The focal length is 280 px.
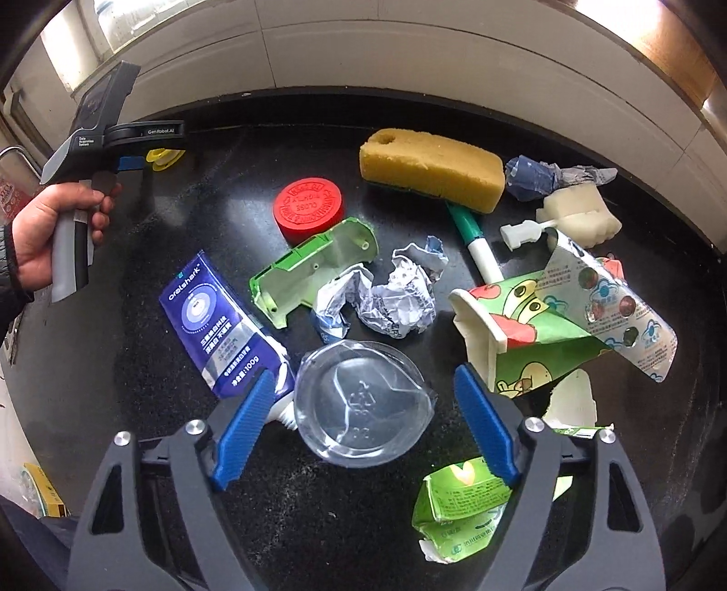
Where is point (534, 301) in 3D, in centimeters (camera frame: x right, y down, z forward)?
(8.3, 0.2, 11.9)

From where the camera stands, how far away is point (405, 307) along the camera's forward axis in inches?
5.45

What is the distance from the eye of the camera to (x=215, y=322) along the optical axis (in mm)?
153

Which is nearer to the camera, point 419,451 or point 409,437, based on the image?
point 409,437

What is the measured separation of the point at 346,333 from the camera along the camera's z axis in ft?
0.540

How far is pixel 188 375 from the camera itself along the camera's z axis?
157mm

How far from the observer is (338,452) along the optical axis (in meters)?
0.081

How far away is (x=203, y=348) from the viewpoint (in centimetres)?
14.8

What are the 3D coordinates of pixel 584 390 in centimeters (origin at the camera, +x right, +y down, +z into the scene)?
(13.1, 5.5, 12.2)

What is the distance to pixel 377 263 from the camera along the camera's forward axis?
0.183m

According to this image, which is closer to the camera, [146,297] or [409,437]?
[409,437]

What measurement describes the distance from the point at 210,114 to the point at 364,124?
7.58 inches

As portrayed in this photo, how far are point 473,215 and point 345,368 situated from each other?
163mm

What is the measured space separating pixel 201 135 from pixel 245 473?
0.365 metres

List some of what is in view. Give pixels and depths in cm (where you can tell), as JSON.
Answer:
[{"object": "green-white pen", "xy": [477, 246], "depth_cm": 17.2}, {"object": "blister pack", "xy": [623, 309]}, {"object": "clear plastic cup", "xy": [364, 418]}, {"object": "yellow sponge", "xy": [432, 168], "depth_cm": 16.7}, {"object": "blue wrapper", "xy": [532, 175], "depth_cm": 17.5}, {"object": "flattened green paper cup", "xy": [523, 318], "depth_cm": 11.5}]

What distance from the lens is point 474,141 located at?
0.221 metres

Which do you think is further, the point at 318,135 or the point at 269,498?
the point at 318,135

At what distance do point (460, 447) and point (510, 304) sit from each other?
0.281 ft
